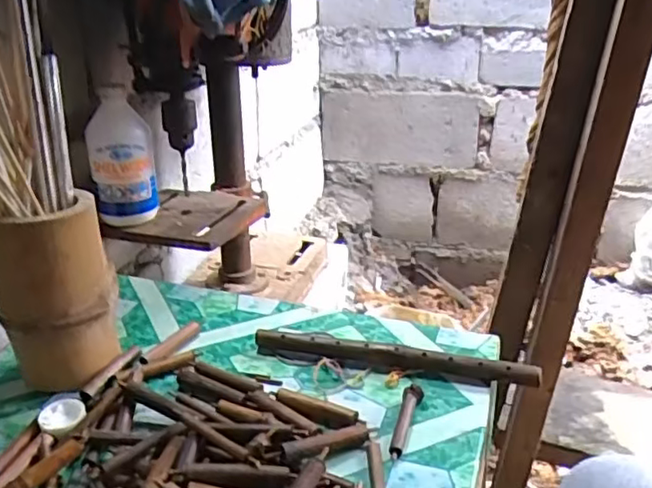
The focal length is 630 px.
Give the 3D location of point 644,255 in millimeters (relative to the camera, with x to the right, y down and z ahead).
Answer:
(753, 27, 1480)

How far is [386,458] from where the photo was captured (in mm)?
418

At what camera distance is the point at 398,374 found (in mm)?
492

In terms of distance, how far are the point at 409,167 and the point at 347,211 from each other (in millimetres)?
202

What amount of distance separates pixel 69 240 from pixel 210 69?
1.494 feet

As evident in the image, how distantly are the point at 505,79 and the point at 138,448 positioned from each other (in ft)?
4.595

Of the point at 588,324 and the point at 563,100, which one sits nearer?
the point at 563,100

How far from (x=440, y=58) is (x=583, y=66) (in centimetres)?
100.4

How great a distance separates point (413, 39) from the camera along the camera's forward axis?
162.5 centimetres

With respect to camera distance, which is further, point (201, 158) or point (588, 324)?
point (588, 324)

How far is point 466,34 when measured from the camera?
5.114 feet

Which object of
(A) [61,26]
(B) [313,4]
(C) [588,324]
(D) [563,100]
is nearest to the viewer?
(D) [563,100]

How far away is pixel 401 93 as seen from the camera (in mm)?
1623

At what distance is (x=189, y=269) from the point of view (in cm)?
104.8

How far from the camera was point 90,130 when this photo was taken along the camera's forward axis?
75.0cm

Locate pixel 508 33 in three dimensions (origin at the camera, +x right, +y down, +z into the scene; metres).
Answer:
(0.457, -0.529, 1.569)

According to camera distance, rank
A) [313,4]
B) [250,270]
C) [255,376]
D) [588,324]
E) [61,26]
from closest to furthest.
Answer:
1. [255,376]
2. [61,26]
3. [250,270]
4. [588,324]
5. [313,4]

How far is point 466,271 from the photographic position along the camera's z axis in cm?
166.3

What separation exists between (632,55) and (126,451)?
548 millimetres

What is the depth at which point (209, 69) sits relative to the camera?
0.847 metres

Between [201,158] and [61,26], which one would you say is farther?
[201,158]

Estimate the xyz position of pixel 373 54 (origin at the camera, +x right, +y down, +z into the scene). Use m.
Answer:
(0.125, -0.495, 1.637)

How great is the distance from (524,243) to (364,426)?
38.3 centimetres
